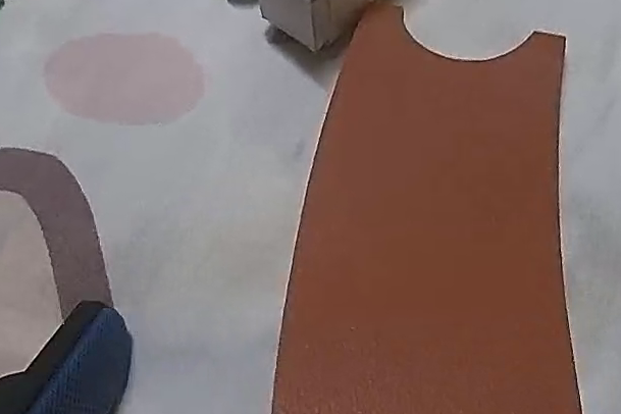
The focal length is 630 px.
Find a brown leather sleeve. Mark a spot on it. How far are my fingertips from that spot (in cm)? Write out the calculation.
Where the fingertips would meet: pixel (401, 301), depth: about 12.9 cm
Brown leather sleeve: pixel (431, 291), depth: about 9.8 cm
Ahead = object depth - fingertip depth = 9.8 - 12.9 = -3.1 cm
Right of the fingertips: about 0.5 cm
Down from the fingertips: about -1.1 cm
Distance = sqrt(ahead^2 + right^2 + down^2) = sqrt((-3.1)^2 + 0.5^2 + (-1.1)^2) = 3.3 cm
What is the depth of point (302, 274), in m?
0.10
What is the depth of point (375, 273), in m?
0.10
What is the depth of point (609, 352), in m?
0.10
